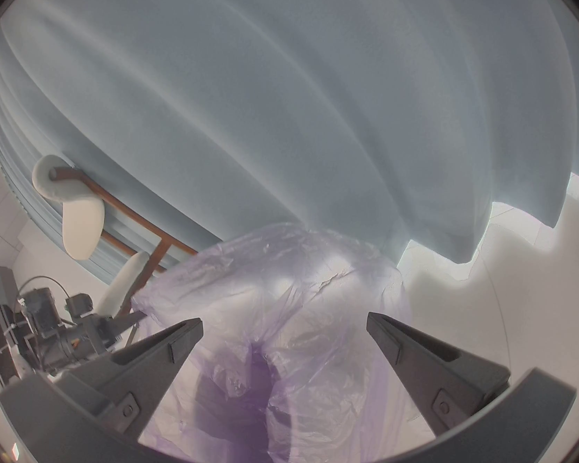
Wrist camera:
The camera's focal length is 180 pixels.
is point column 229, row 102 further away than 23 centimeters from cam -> no
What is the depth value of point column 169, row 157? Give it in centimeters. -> 25.4 centimeters
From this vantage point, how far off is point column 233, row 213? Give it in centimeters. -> 33.1 centimeters
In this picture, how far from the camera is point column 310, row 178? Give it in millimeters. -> 188 millimeters
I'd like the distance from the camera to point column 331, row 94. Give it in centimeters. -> 16.9 centimeters
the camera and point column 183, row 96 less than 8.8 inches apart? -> yes
